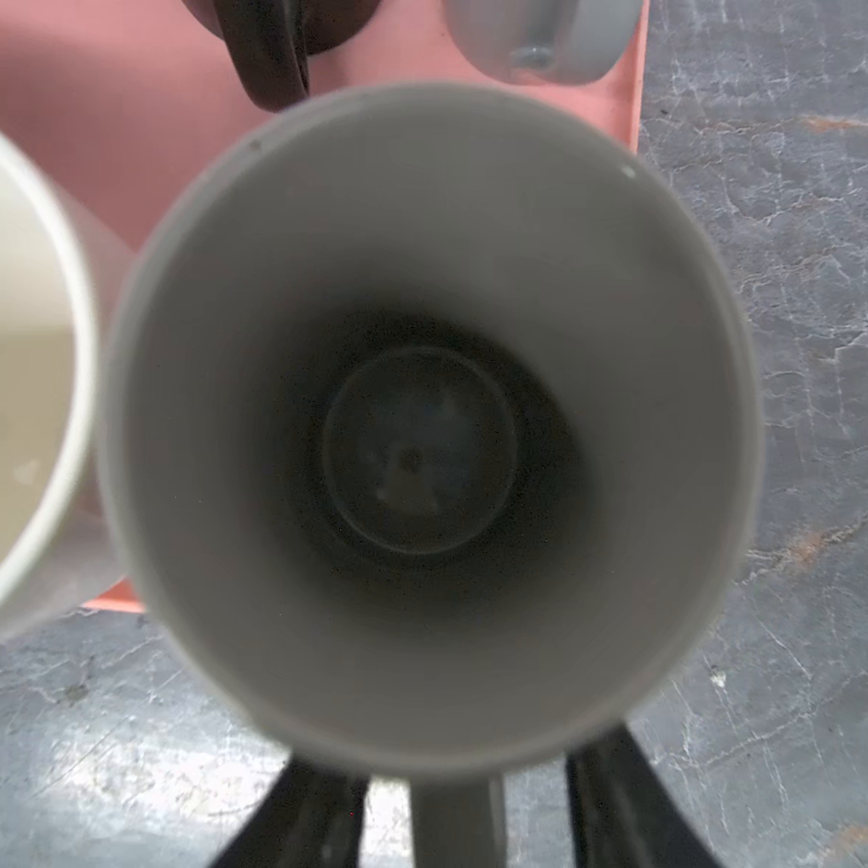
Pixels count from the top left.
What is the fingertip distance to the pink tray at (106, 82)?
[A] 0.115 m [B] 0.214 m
B
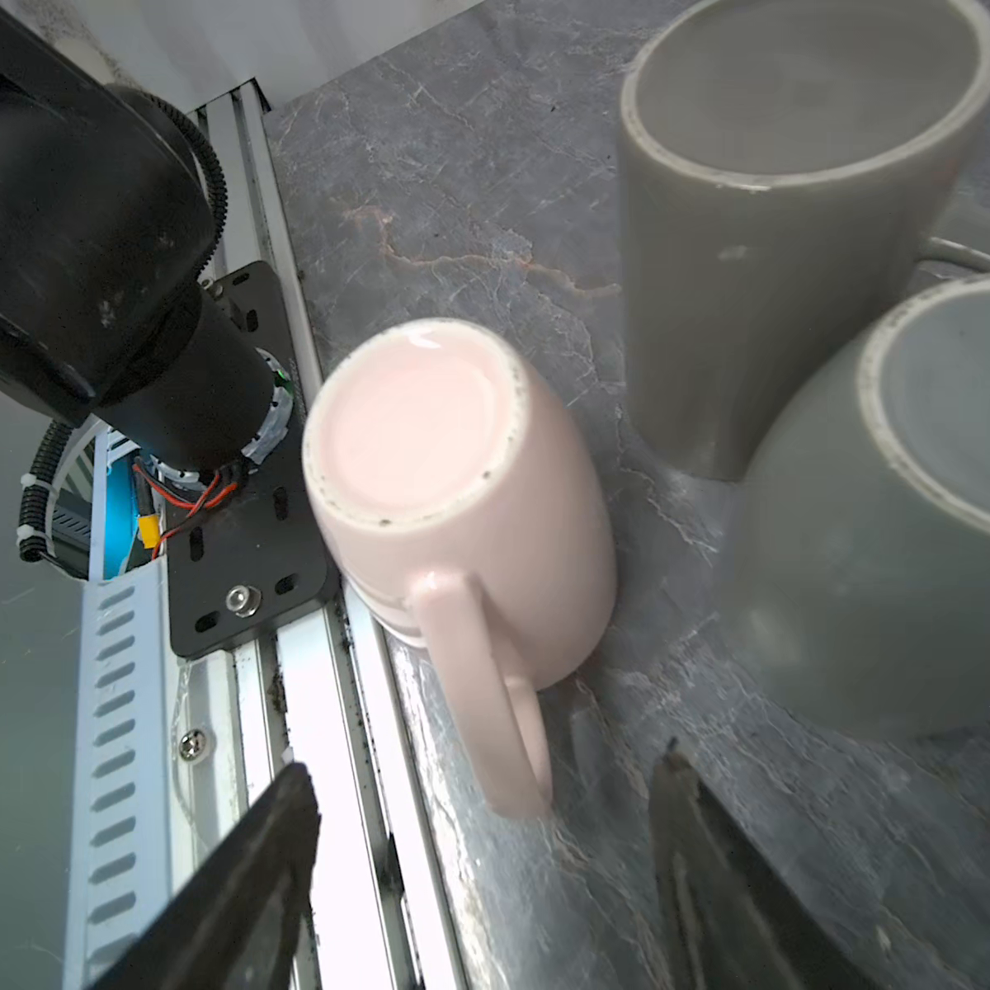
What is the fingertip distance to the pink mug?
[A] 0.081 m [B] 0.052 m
B
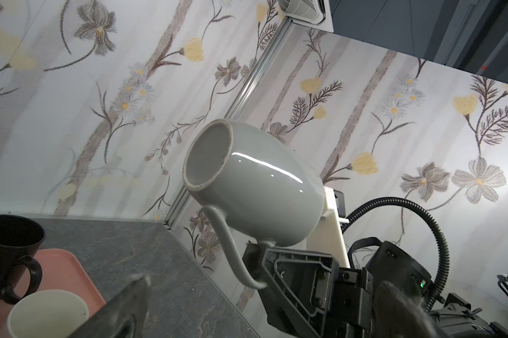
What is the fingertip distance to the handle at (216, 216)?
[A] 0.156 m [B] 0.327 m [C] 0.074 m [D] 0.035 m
C
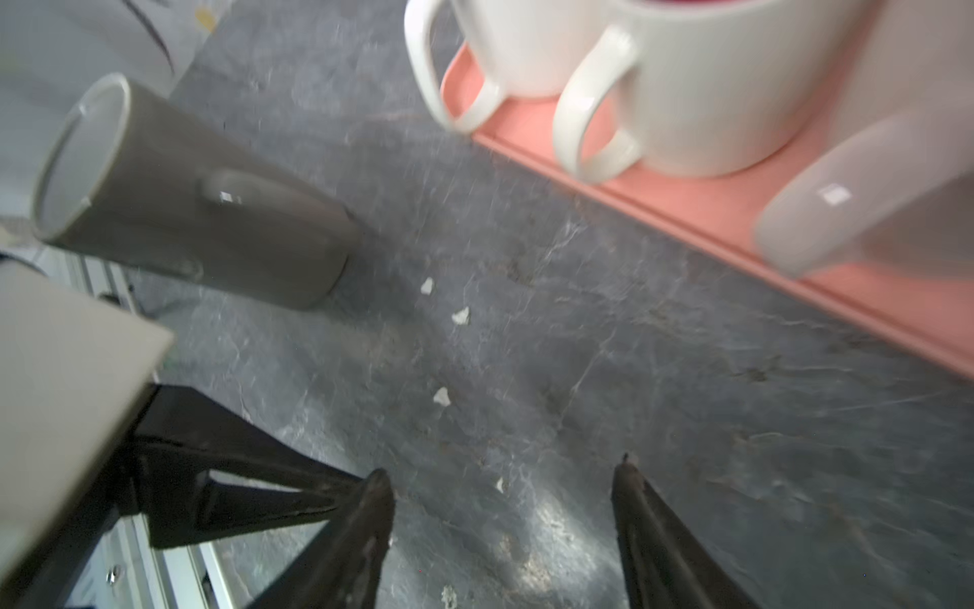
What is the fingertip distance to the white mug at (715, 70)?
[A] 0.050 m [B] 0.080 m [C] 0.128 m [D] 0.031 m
C
